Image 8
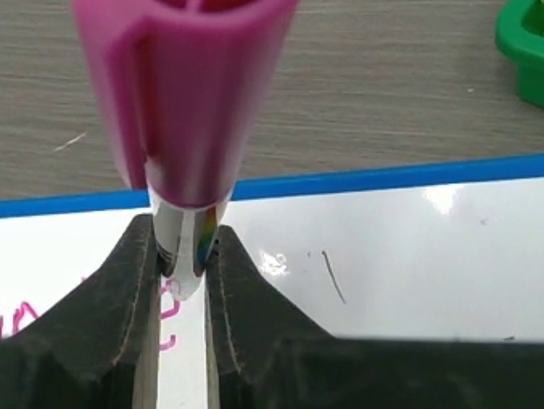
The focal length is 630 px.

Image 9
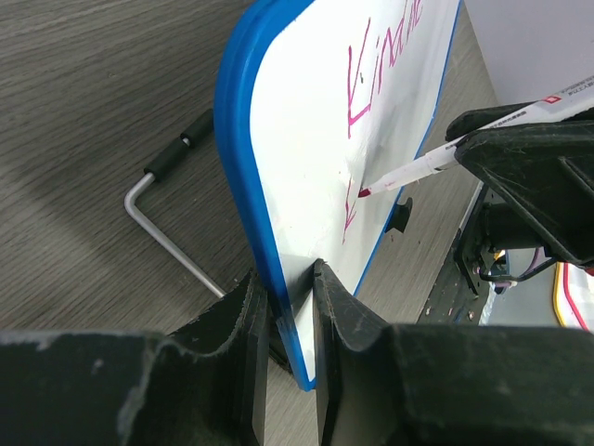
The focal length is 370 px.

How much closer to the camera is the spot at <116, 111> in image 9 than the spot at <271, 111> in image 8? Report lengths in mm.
217
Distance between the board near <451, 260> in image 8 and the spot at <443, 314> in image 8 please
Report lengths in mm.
18
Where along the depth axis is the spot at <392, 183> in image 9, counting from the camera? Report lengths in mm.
167
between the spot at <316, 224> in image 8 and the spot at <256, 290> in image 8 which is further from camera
spot at <316, 224> in image 8
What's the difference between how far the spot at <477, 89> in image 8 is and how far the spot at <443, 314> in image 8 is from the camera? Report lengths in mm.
167
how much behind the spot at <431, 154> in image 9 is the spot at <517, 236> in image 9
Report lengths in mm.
291
